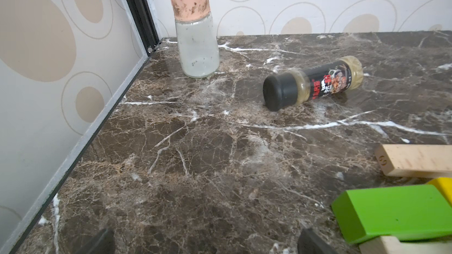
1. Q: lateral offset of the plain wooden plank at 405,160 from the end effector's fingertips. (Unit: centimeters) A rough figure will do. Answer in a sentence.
For the fingers to line up with the plain wooden plank at 405,160, the hand should shift 17 centimeters to the right.
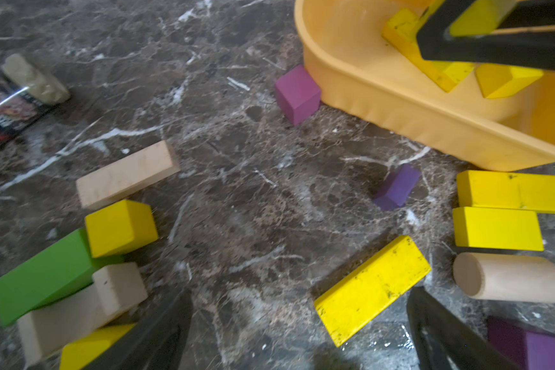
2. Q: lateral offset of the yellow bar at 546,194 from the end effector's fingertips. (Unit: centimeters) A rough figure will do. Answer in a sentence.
For the fingers to line up with the yellow bar at 546,194, the hand should shift 21 centimeters to the right.
